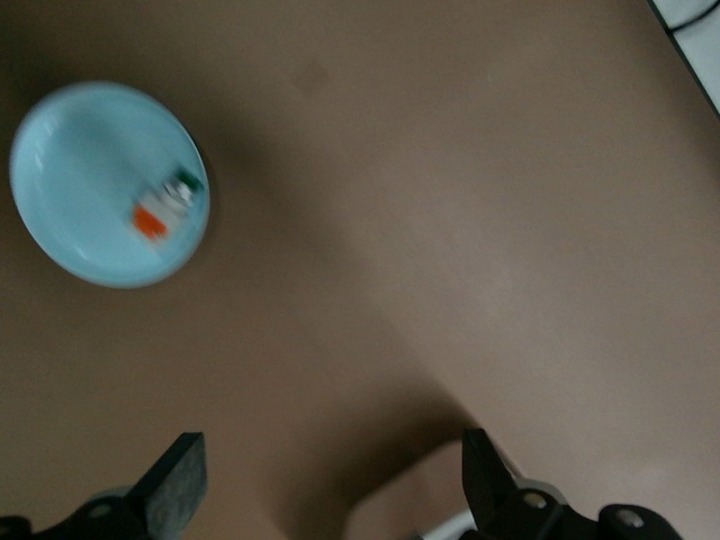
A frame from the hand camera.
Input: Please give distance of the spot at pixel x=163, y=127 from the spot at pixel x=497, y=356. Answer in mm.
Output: 402
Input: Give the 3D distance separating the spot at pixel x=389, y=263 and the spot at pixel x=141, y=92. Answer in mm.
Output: 287
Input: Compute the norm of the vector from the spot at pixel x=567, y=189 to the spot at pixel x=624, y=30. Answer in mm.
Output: 149
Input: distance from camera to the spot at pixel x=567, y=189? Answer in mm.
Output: 424
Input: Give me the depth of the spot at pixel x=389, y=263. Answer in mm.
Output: 439
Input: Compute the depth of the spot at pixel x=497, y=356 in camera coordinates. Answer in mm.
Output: 458
